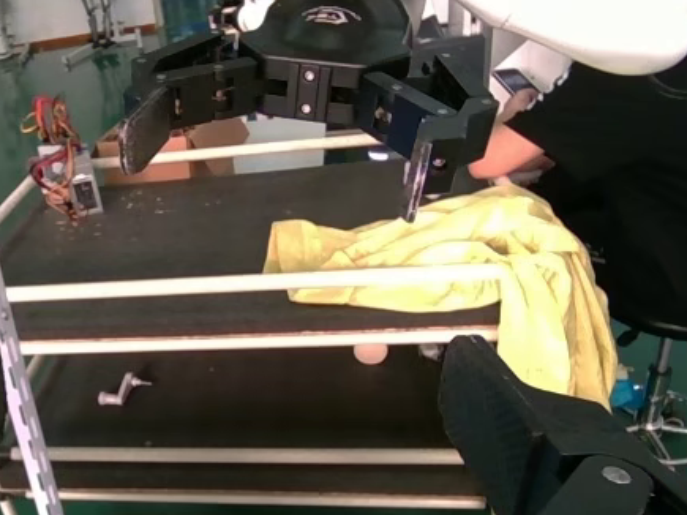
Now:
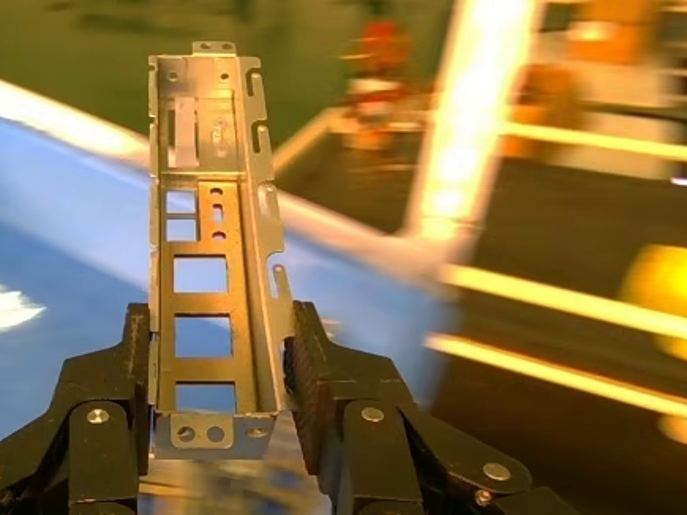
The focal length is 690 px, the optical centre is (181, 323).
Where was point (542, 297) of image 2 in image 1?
[186, 287]
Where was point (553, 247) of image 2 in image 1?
[212, 243]
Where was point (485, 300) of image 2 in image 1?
[157, 301]
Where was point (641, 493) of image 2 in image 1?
[341, 412]
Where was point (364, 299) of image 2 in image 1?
out of view
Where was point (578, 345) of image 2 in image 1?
[229, 315]
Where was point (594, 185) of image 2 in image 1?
[246, 185]
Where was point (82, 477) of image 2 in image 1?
on the gripper
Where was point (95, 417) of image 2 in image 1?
on the gripper
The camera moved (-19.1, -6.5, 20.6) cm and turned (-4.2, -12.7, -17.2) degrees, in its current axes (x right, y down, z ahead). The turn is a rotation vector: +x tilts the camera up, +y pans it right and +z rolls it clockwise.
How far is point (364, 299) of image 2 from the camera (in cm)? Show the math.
Same point in image 1: out of view, so can't triangulate
Depth ~ 37.1 cm
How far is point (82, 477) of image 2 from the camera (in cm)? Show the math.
Same point in image 1: it moves with the camera, so can't triangulate
Depth ~ 10.4 cm
